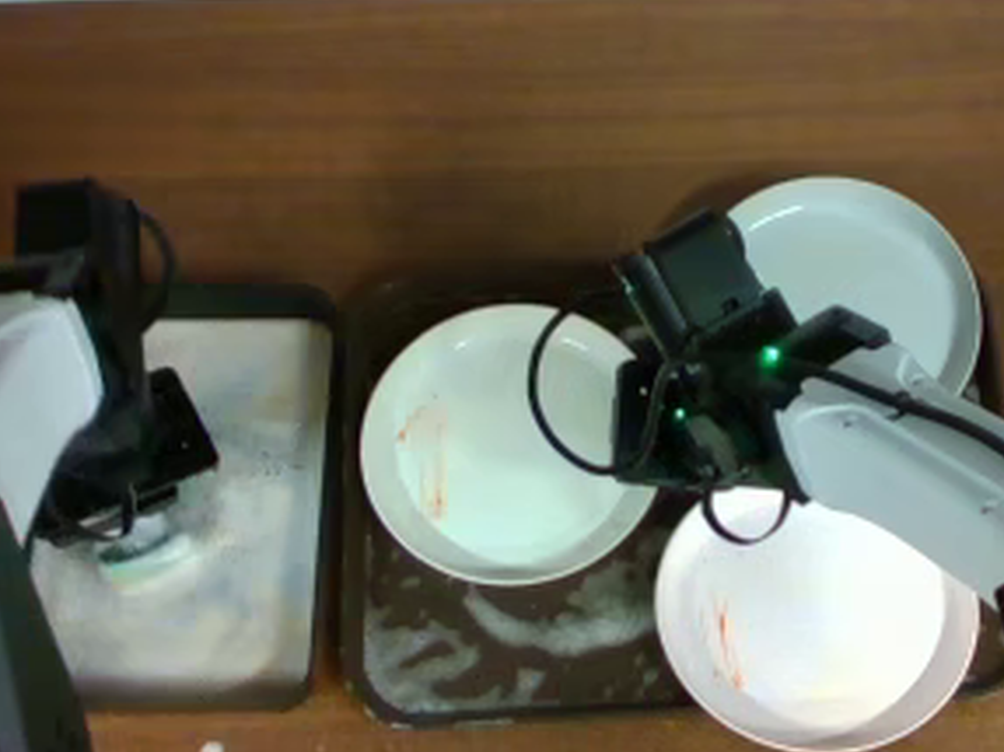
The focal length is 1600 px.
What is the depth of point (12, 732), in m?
0.503
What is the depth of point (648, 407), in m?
0.862
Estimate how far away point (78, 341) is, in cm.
66.6
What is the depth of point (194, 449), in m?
0.866
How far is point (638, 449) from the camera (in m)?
0.859
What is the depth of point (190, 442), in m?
0.867
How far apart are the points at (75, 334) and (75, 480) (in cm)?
18.2
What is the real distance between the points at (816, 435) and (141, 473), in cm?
38.1
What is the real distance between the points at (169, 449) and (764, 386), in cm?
35.8
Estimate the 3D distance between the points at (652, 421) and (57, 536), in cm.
31.9
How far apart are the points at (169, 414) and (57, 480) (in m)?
0.068
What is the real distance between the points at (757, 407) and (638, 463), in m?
0.183
